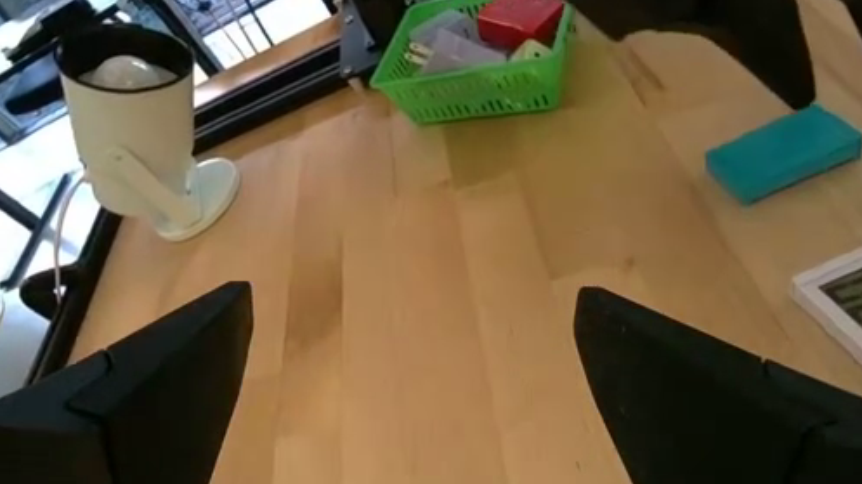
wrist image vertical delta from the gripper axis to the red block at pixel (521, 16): up by 4.9 centimeters
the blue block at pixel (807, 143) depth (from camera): 29.3 centimeters
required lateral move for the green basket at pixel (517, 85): right
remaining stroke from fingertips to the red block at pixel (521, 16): 34.9 centimeters
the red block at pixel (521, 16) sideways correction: right by 11.0 centimeters
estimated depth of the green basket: 40.9 centimeters
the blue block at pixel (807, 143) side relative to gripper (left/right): right
